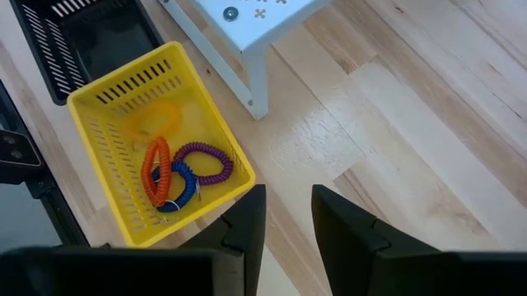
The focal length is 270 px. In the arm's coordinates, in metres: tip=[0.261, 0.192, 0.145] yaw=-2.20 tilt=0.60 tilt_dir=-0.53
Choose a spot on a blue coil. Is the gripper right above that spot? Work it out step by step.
Blue coil: pixel (179, 168)
Going straight down, the gripper lands at: (284, 207)
Gap right in the image ≈ -0.100 m
Gap up in the image ≈ 0.036 m
Image right, in the arm's axes = (cos(yaw), sin(yaw)) = (cos(-2.20), sin(-2.20)) = (-0.589, -0.808)
Image up, in the arm's axes = (-sin(yaw), cos(yaw)) = (0.808, -0.589)
Move = gap right × image right + gap up × image up = -0.100 × (-0.589, -0.808) + 0.036 × (0.808, -0.589) = (0.088, 0.060) m
New position = tip + move = (0.261, 0.192) + (0.088, 0.060) = (0.349, 0.252) m
Length of the move = √(0.088² + 0.060²) = 0.107 m
Lined up (within 0.02 m)? 0.107 ≥ 0.02, so no
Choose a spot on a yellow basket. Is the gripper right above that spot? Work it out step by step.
Yellow basket: pixel (158, 80)
Going straight down, the gripper lands at: (284, 207)
Gap right in the image ≈ -0.127 m
Gap up in the image ≈ 0.124 m
Image right, in the arm's axes = (cos(yaw), sin(yaw)) = (cos(-2.20), sin(-2.20)) = (-0.589, -0.808)
Image up, in the arm's axes = (-sin(yaw), cos(yaw)) = (0.808, -0.589)
Move = gap right × image right + gap up × image up = -0.127 × (-0.589, -0.808) + 0.124 × (0.808, -0.589) = (0.175, 0.030) m
New position = tip + move = (0.261, 0.192) + (0.175, 0.030) = (0.436, 0.222) m
Length of the move = √(0.175² + 0.030²) = 0.178 m
Lined up (within 0.02 m)? 0.178 ≥ 0.02, so no
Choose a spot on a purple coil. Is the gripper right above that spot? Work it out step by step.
Purple coil: pixel (193, 147)
Going straight down, the gripper lands at: (284, 207)
Gap right in the image ≈ -0.092 m
Gap up in the image ≈ 0.059 m
Image right, in the arm's axes = (cos(yaw), sin(yaw)) = (cos(-2.20), sin(-2.20)) = (-0.589, -0.808)
Image up, in the arm's axes = (-sin(yaw), cos(yaw)) = (0.808, -0.589)
Move = gap right × image right + gap up × image up = -0.092 × (-0.589, -0.808) + 0.059 × (0.808, -0.589) = (0.102, 0.040) m
New position = tip + move = (0.261, 0.192) + (0.102, 0.040) = (0.363, 0.232) m
Length of the move = √(0.102² + 0.040²) = 0.110 m
Lined up (within 0.02 m)? 0.110 ≥ 0.02, so no
